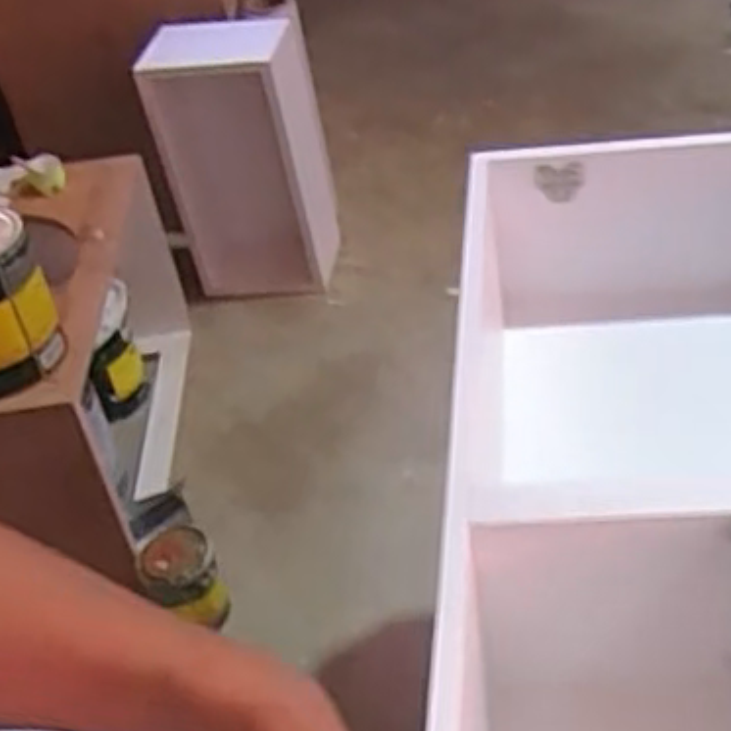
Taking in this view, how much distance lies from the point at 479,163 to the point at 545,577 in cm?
55.5

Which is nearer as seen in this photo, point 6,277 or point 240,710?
point 240,710

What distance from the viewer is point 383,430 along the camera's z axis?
6.526ft

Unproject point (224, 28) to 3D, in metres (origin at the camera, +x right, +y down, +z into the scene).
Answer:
(-0.268, -0.641, 2.095)

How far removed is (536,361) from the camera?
1432 mm

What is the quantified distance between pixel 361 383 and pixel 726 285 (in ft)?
2.815

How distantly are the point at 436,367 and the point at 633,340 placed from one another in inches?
27.26

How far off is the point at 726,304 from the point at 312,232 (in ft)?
3.311

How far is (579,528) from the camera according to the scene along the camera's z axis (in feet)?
2.871

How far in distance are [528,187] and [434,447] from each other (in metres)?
0.730

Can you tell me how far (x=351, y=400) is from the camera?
6.701 feet

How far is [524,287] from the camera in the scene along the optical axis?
139.3 centimetres

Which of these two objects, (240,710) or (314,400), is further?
(314,400)

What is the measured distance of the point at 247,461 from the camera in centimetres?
199.4

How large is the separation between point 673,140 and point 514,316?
11.96 inches

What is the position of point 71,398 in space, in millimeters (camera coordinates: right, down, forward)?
(-390, 39, 1571)

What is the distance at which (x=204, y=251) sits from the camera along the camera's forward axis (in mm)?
2288

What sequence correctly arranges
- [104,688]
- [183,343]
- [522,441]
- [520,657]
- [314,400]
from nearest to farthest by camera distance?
[104,688], [520,657], [522,441], [314,400], [183,343]

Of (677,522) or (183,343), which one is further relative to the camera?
(183,343)

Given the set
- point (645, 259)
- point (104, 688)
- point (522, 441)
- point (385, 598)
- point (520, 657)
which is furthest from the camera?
point (385, 598)

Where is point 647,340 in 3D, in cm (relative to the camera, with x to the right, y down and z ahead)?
(35.4, -3.2, 137.8)

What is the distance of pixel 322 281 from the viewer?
88.52 inches

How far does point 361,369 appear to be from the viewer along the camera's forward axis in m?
2.073
